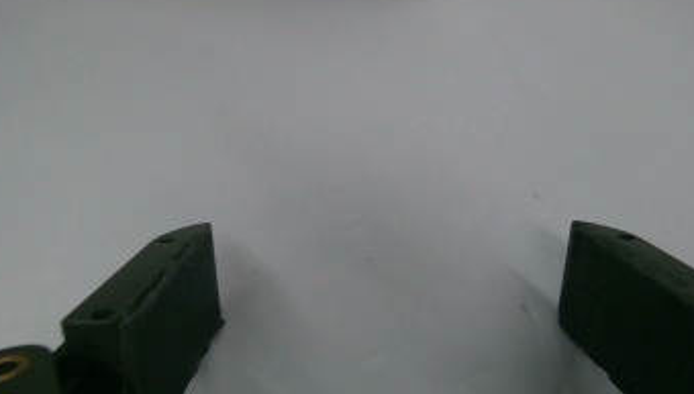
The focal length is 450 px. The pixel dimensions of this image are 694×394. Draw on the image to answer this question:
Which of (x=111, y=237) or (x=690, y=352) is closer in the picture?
(x=690, y=352)

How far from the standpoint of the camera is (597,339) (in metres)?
0.09

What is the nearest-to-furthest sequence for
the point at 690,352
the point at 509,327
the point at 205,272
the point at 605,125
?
the point at 690,352
the point at 205,272
the point at 509,327
the point at 605,125

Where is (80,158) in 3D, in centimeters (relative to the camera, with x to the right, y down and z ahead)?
(-8.7, -1.3, 14.6)

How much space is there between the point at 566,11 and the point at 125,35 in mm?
185

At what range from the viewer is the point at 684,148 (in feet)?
0.52

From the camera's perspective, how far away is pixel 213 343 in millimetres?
115

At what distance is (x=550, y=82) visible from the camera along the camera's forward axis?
17.2 cm

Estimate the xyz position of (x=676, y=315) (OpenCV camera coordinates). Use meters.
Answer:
(0.051, 0.018, 0.066)

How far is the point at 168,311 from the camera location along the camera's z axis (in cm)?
7.1

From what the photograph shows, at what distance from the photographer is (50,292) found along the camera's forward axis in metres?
0.13

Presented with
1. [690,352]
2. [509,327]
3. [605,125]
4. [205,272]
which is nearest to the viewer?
[690,352]

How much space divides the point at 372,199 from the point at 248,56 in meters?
0.08

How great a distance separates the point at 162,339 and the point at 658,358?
80mm

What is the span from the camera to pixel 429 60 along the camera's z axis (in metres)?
0.17

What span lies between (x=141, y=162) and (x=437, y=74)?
111mm

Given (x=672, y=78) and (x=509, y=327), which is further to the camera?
(x=672, y=78)

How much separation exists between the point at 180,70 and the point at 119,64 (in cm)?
2.4

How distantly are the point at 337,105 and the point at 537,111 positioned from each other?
7.4 cm

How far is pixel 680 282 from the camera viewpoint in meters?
0.07

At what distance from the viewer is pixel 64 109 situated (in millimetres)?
157

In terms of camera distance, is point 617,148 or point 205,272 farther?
point 617,148

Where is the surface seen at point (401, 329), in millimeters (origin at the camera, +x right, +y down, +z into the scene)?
(15, 36, 120)
